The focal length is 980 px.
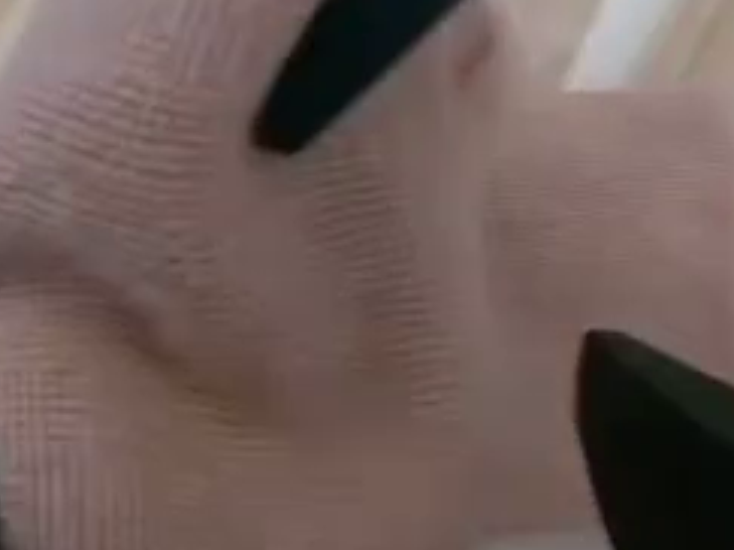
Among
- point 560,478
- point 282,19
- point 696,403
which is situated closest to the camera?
point 282,19

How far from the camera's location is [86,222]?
73 mm

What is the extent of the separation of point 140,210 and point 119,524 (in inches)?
0.96

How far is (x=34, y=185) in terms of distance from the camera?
7.3 centimetres

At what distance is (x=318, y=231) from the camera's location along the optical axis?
82 mm

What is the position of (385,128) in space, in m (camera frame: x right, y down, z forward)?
(0.001, -0.013, 0.083)

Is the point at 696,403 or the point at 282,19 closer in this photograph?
the point at 282,19

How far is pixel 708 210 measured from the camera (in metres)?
0.20

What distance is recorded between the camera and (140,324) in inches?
3.11

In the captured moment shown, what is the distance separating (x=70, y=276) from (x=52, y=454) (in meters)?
0.01

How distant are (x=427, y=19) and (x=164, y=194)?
23 millimetres

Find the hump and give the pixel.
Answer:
(267, 312)

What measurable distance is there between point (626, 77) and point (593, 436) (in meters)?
0.12

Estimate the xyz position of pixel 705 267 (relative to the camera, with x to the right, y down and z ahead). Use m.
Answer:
(0.065, -0.002, 0.198)

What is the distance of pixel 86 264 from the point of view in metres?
0.08

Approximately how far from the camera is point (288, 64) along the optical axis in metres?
0.07

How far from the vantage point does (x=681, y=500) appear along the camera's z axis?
0.09 m

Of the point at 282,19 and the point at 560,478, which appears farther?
the point at 560,478
